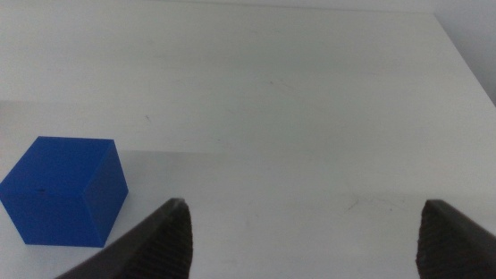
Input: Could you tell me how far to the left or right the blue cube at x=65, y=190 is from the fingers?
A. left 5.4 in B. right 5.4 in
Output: A.
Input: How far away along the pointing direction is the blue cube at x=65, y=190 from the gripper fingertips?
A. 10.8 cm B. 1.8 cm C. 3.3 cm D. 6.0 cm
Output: A.
